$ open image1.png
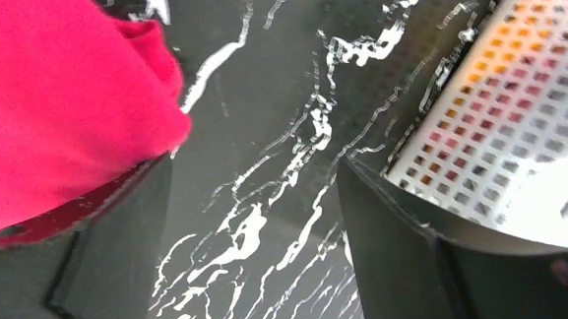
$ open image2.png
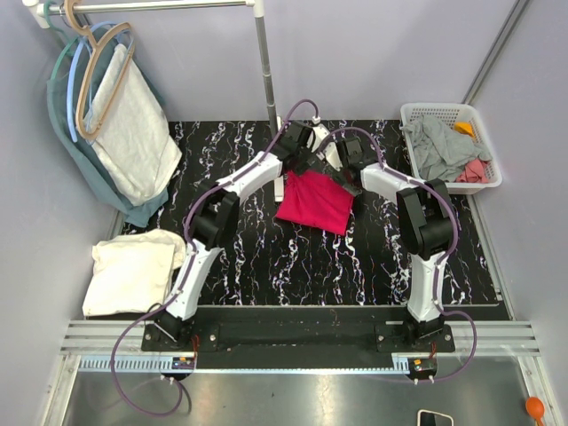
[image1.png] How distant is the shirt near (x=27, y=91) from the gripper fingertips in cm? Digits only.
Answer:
8.0
